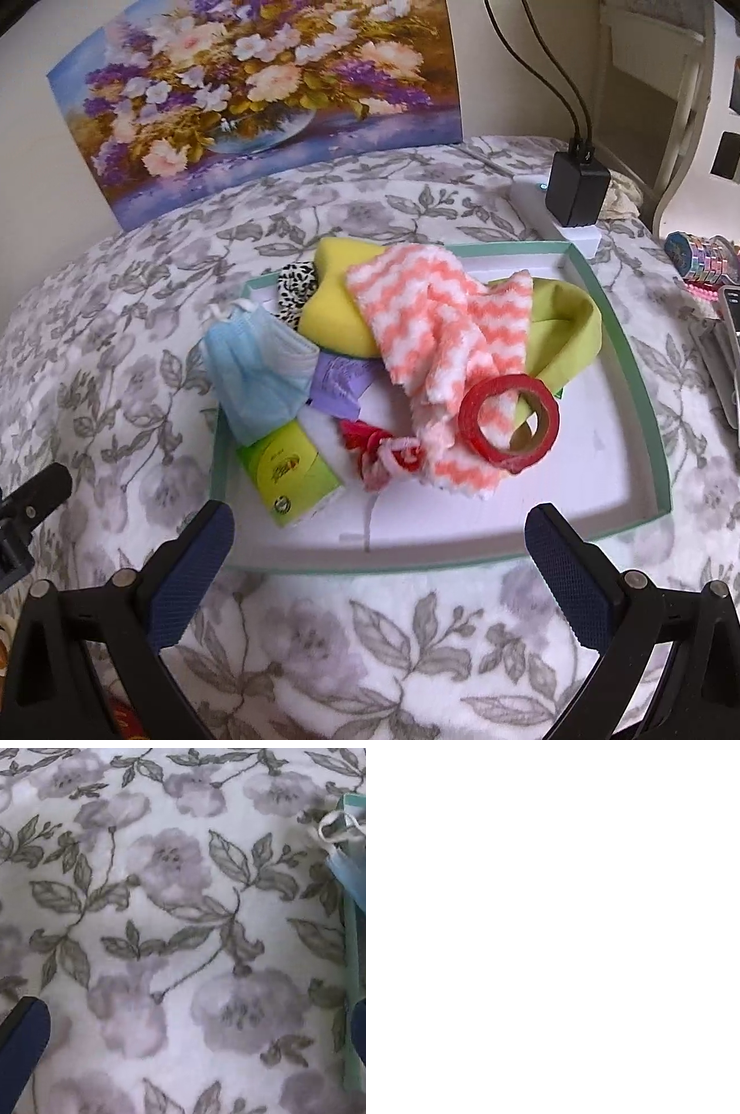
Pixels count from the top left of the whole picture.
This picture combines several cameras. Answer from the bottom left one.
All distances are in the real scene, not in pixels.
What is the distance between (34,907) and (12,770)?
0.192 meters

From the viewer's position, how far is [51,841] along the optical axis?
0.989ft

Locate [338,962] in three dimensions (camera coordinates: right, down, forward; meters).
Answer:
(0.111, 0.024, 0.242)

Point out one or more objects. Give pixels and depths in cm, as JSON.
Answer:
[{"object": "green-rimmed white tray", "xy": [353, 964], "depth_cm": 21.6}]

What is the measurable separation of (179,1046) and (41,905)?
15.5 cm

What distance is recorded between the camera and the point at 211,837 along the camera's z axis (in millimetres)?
291

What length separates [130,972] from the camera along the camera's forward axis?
25.1 centimetres

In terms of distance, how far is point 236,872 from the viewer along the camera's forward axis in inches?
10.86

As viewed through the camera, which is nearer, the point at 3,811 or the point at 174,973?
the point at 174,973

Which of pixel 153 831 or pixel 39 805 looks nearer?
pixel 153 831

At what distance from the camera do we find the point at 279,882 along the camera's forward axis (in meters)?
0.270

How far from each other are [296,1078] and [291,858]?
169mm

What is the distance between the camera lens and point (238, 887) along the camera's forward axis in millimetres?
271

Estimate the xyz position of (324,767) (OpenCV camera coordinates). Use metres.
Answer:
(0.143, -0.163, 0.317)

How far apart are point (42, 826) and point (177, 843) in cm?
13.2

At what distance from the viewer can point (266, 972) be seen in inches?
9.59

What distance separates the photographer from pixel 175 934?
25.9cm

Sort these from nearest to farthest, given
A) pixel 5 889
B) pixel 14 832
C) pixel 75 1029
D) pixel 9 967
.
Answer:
1. pixel 75 1029
2. pixel 9 967
3. pixel 5 889
4. pixel 14 832
